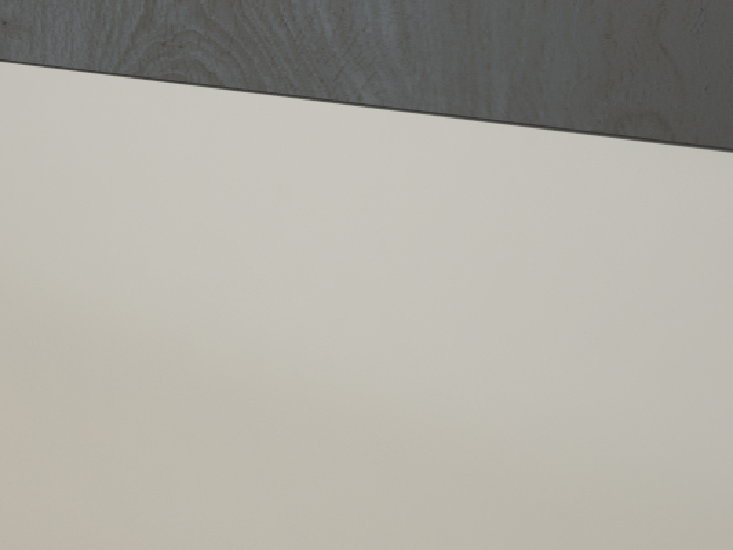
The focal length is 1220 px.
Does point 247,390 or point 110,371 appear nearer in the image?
point 247,390

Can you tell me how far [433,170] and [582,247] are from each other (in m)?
0.04

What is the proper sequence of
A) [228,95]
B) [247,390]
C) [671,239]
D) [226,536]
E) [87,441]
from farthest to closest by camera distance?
[87,441]
[226,536]
[247,390]
[228,95]
[671,239]

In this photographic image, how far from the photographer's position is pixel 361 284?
0.33 meters

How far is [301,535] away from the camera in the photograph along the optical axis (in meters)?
0.37

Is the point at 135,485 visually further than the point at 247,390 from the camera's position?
Yes

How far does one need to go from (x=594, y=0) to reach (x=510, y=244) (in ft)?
0.21

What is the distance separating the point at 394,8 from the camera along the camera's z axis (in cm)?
29

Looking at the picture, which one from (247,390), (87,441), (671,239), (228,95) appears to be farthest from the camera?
(87,441)

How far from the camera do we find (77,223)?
15.3 inches

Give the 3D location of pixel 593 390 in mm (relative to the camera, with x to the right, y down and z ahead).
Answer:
(54, 27, 297)

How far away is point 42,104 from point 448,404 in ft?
0.53

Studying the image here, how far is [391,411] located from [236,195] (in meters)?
0.07

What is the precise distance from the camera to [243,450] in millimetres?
377

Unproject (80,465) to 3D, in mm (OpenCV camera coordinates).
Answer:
(-98, 65, 428)

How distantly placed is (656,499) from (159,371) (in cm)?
16

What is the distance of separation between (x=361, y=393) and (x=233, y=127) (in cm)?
8

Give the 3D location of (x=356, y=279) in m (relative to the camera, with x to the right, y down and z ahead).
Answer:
(0.00, 0.00, 0.33)

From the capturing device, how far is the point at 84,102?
37cm

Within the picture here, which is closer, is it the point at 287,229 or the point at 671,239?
the point at 671,239

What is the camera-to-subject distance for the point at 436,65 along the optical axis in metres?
0.29

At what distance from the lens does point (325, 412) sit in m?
0.35

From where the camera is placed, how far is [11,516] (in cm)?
46
